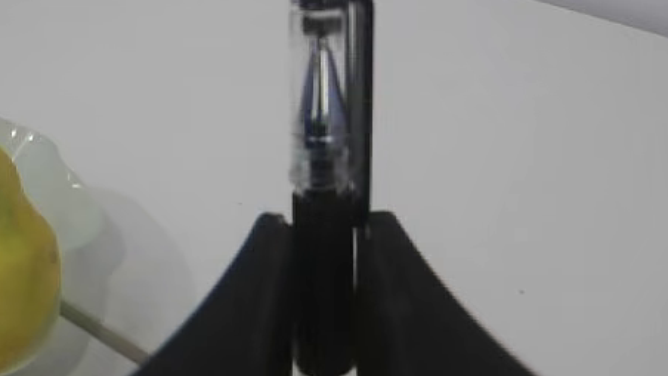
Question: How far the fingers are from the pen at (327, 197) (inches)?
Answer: 0.5 inches away.

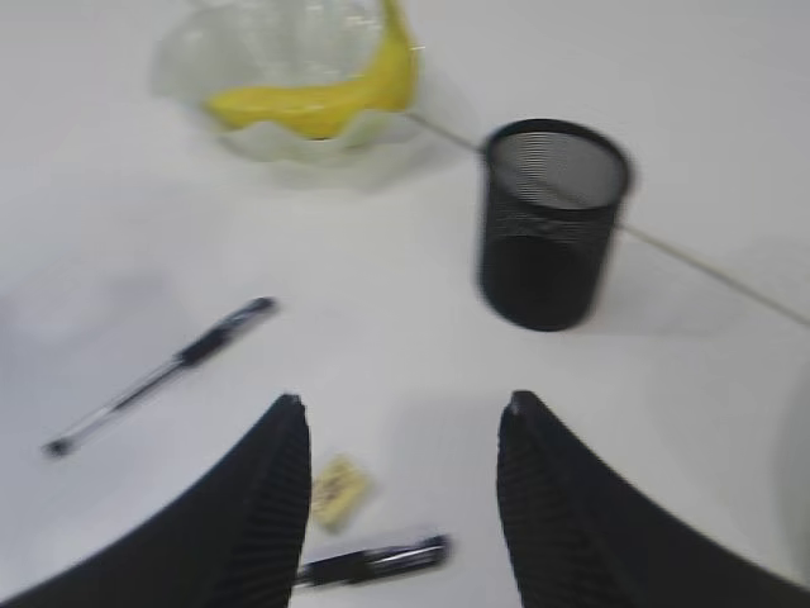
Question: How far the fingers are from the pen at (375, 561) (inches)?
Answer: 7.9 inches away.

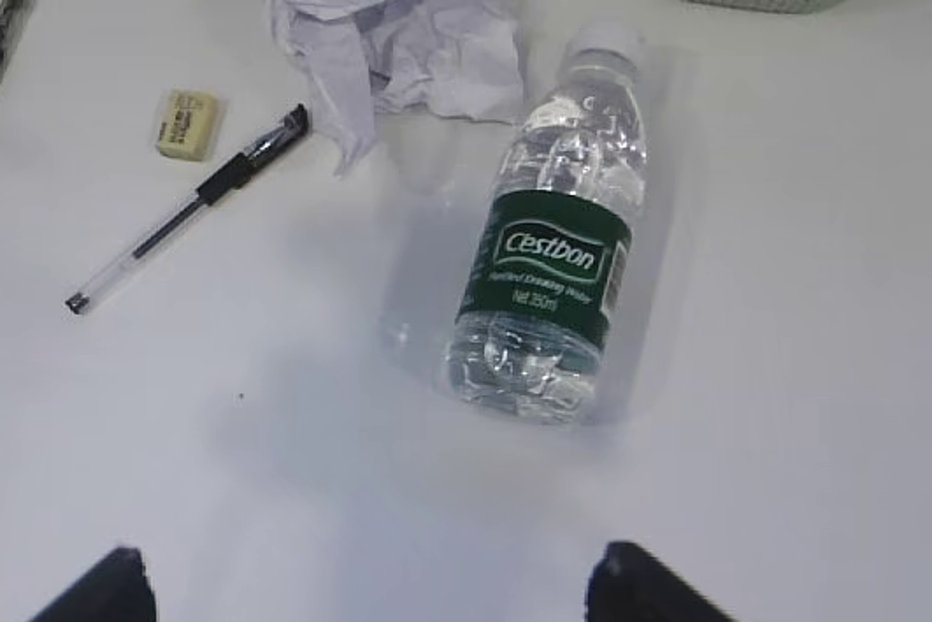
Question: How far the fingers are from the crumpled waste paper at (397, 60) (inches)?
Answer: 13.9 inches away.

